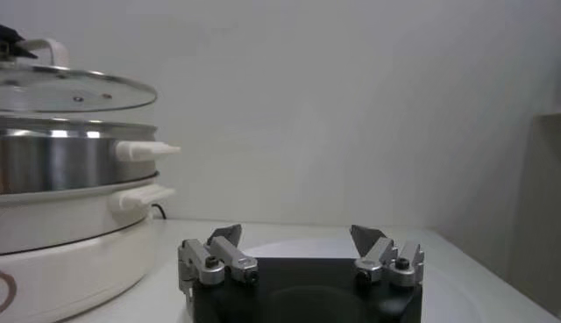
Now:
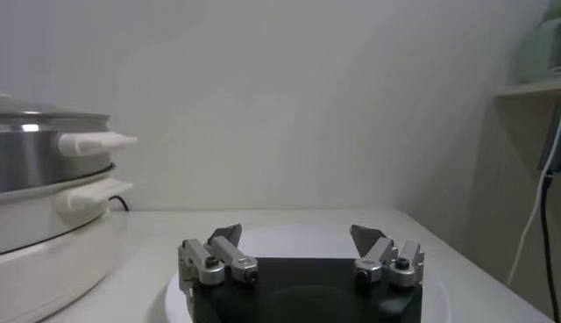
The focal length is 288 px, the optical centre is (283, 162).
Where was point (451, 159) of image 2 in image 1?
[493, 181]
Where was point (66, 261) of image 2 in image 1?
[113, 258]
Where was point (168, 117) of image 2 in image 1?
[207, 131]
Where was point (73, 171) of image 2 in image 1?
[124, 175]
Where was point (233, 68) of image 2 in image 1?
[270, 87]
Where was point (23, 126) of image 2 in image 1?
[87, 133]
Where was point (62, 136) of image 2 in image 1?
[119, 143]
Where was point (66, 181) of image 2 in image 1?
[119, 183]
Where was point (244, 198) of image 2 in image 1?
[276, 212]
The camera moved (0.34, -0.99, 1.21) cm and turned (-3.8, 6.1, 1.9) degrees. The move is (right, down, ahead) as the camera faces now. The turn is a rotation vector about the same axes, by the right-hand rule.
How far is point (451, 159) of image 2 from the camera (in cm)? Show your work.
In image 1: (493, 181)
Lens distortion: small
With the camera's turn undone = (493, 181) rotated by (3.8, -6.1, -1.9) degrees = (449, 155)
Shift in y = 155 - 159 = -4 px, too small to triangulate
Depth by eye ~ 70.3 cm
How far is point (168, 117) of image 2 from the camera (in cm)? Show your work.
In image 1: (207, 131)
Lens distortion: small
With the camera's turn undone = (207, 131) rotated by (3.8, -6.1, -1.9) degrees = (171, 113)
Shift in y = 113 - 117 = -4 px, too small to triangulate
Depth by eye ~ 66.1 cm
